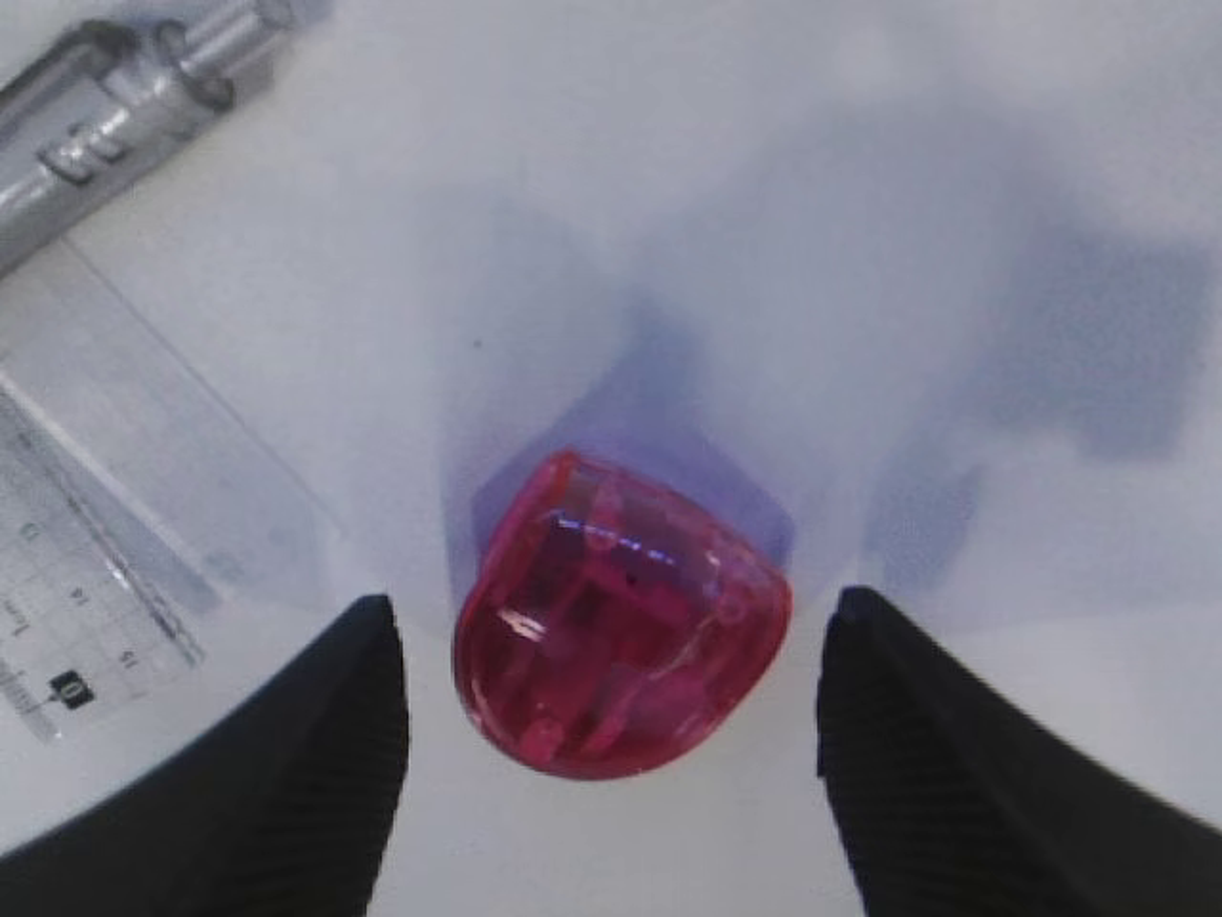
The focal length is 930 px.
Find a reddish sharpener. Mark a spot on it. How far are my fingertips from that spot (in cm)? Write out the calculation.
Where the fingertips would meet: at (605, 618), depth ~ 12.1 cm
Reddish sharpener: at (621, 621), depth ~ 11.7 cm
Ahead = object depth - fingertip depth = 11.7 - 12.1 = -0.4 cm
Right of the fingertips ~ 0.2 cm
Down from the fingertips ~ 0.0 cm
Distance = sqrt(ahead**2 + right**2 + down**2) = sqrt((-0.4)**2 + 0.2**2 + 0.0**2) = 0.4 cm
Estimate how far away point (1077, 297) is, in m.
0.110
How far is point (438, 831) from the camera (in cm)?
15.6
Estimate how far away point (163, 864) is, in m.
0.066
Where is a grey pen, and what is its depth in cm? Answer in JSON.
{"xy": [146, 86], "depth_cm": 10.1}
